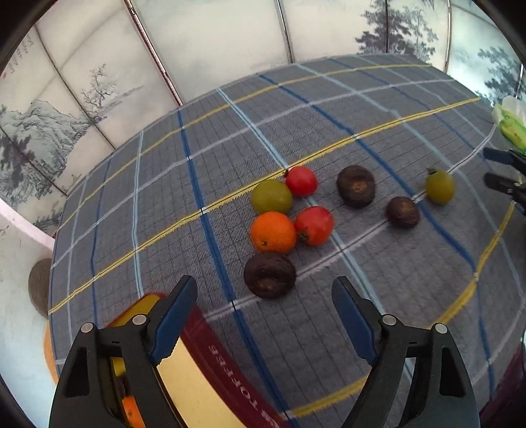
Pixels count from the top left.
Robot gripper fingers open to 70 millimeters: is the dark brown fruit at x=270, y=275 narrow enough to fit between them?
Yep
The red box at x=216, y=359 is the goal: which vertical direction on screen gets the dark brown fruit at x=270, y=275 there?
Down
